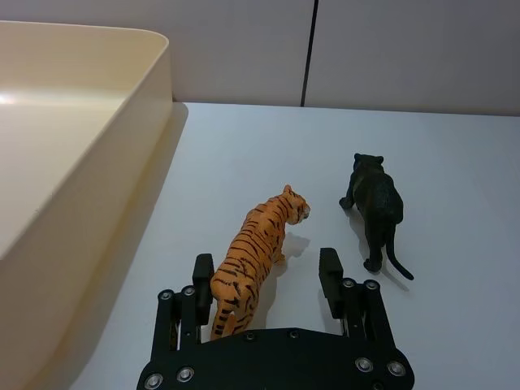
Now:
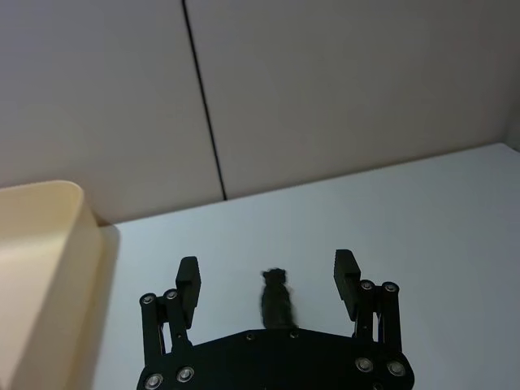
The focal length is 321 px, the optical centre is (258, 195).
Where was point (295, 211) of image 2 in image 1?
[378, 132]
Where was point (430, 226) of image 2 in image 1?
out of view
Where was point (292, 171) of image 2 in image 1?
[384, 91]
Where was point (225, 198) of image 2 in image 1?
[302, 105]
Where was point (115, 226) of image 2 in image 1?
[184, 104]
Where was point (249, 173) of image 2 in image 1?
[338, 81]
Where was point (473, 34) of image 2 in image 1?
out of view
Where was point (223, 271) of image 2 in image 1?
[295, 164]
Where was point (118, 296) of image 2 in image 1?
[180, 159]
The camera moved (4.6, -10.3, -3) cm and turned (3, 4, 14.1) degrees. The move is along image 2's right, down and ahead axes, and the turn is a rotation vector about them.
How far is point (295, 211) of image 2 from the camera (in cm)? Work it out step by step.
Same point in image 1: (378, 132)
Lens distortion: small
Corrected for the turn = (378, 132) rotated by (-3, -4, -14.1) degrees = (336, 127)
Disparity in y = 127 - 211 = -84 px
Pixels from centre = 127 - 195 = -68 px
Depth = (focal length * move down - pixels from centre * move ahead) / disparity = (321 * (-10.3) - (-68) * (-3)) / (-84) = (-3306.3 - 204) / (-84) = -3510.3 / (-84) = 41.8 cm
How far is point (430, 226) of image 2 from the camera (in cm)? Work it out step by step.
Same point in image 1: out of view, so can't triangulate
Depth ≈ 37.1 cm
